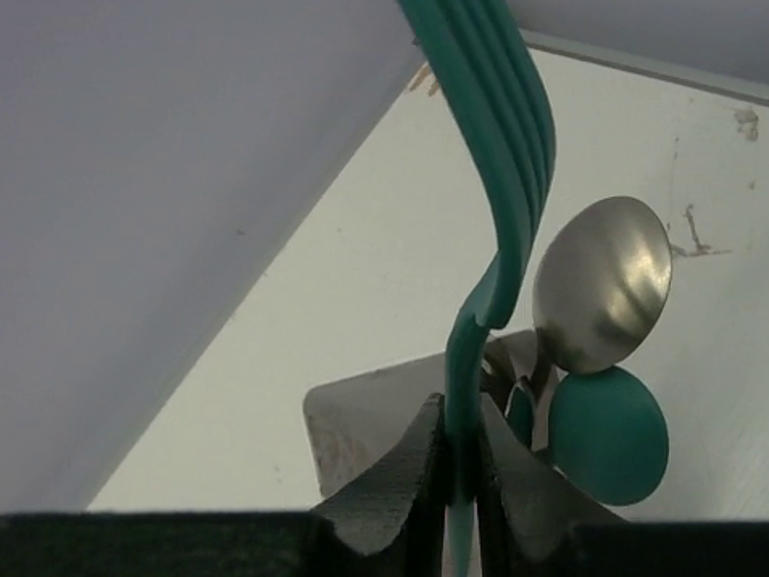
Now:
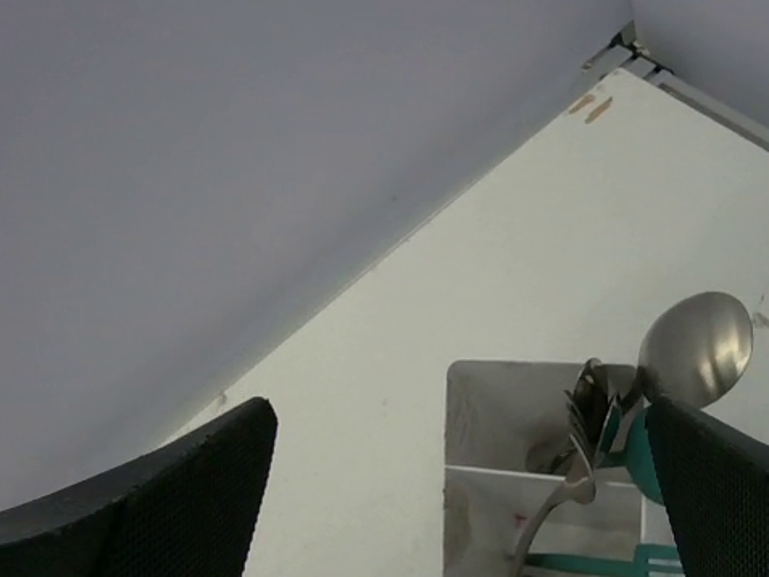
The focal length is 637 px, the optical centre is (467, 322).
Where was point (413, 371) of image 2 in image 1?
[301, 421]
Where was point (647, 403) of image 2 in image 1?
[561, 375]
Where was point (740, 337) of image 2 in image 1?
[651, 246]
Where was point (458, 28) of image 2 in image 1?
[254, 18]
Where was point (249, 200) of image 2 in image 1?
[50, 272]
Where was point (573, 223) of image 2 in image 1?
[441, 204]
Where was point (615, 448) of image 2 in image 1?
[537, 446]
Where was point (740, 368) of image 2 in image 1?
[662, 286]
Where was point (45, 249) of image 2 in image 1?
out of view
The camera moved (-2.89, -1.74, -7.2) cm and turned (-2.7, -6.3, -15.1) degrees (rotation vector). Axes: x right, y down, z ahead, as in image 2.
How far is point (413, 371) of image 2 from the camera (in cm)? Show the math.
Same point in image 1: (301, 421)
Lens distortion: small
Without the rotation = (301, 421) rotated by (2.7, 6.3, 15.1) degrees = (358, 353)
Disparity in x = 358 - 413 = -55 px
Pixels from centre = 358 - 467 = -109 px
Depth = (focal length × move right - pixels from centre × move ahead) / disparity = (637 × (-2.89) - (-109) × (-7.2)) / (-55) = (-1840.93 - 784.8) / (-55) = -2625.73 / (-55) = 47.7 cm
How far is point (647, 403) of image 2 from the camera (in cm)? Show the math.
Same point in image 1: (561, 375)
Lens distortion: small
Without the rotation = (561, 375) rotated by (2.7, 6.3, 15.1) degrees = (619, 378)
Disparity in x = 619 - 647 = -28 px
Pixels from centre = 619 - 467 = 152 px
Depth = (focal length × move right - pixels from centre × move ahead) / disparity = (637 × (-2.89) - 152 × (-7.2)) / (-28) = (-1840.93 - (-1094.4)) / (-28) = -746.53 / (-28) = 26.7 cm
